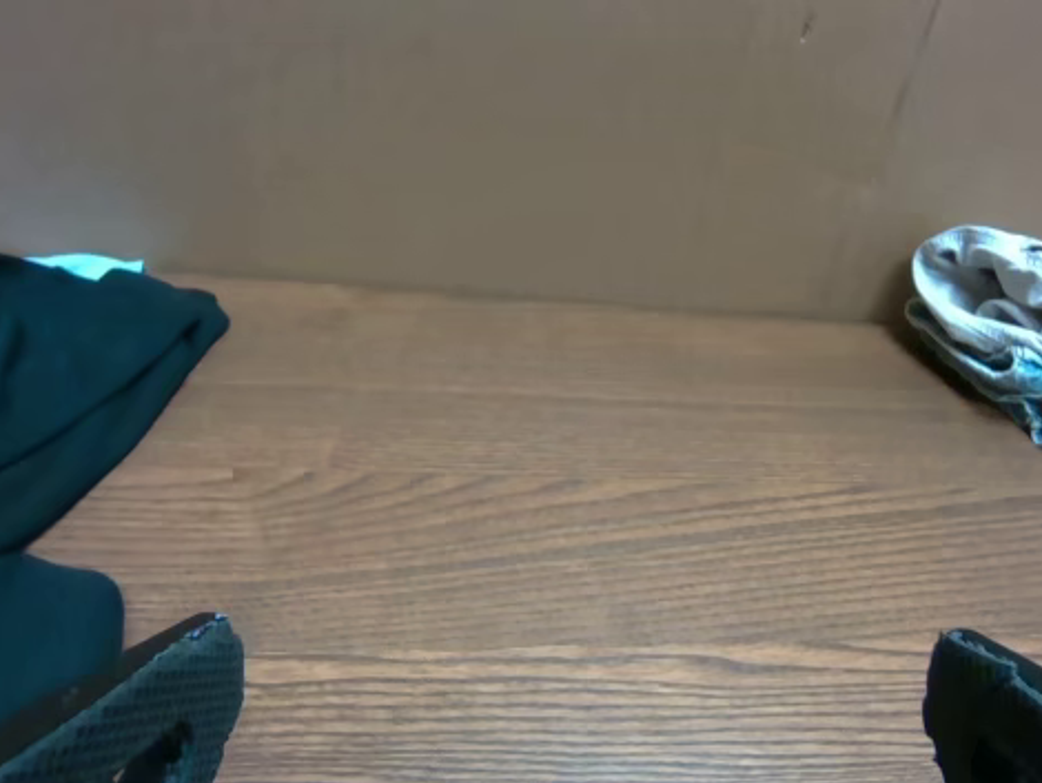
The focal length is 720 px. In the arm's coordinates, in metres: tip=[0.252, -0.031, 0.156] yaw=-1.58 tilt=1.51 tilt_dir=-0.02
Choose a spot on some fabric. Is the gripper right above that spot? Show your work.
Fabric: at (38, 358)
Going straight down, the gripper lands: below the picture
Error right in the picture ≈ -0.285 m
Error up in the picture ≈ 0.287 m
Picture right, in the arm's axes = (cos(yaw), sin(yaw)) = (cos(-1.58), sin(-1.58)) = (-0.009, -1.000)
Picture up, in the arm's axes = (-sin(yaw), cos(yaw)) = (1.000, -0.009)
Move = error right * picture right + error up * picture up = -0.285 * (-0.009, -1.000) + 0.287 * (1.000, -0.009) = (0.290, 0.282) m
Goal = tip + move = (0.252, -0.031) + (0.290, 0.282) = (0.542, 0.251) m
Distance to move = sqrt(0.290^2 + 0.282^2) = 0.405 m
Lined up (within 0.02 m)? 0.405 >= 0.02, so no
